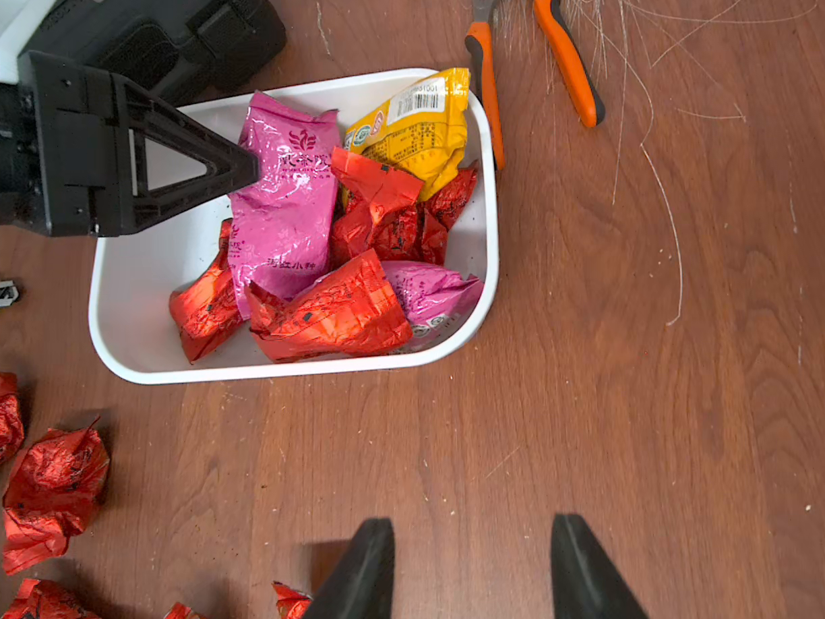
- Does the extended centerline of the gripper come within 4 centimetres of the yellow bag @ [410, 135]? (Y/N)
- N
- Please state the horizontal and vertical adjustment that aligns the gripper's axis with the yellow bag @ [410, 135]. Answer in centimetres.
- left: 3.8 centimetres, up: 4.6 centimetres
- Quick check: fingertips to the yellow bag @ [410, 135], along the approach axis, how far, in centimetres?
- about 19.4 centimetres
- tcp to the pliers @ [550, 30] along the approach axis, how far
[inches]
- about 11.7 inches
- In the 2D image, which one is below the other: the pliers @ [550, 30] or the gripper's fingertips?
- the gripper's fingertips
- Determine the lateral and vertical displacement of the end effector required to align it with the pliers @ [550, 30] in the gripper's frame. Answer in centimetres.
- right: 4.9 centimetres, up: 9.6 centimetres
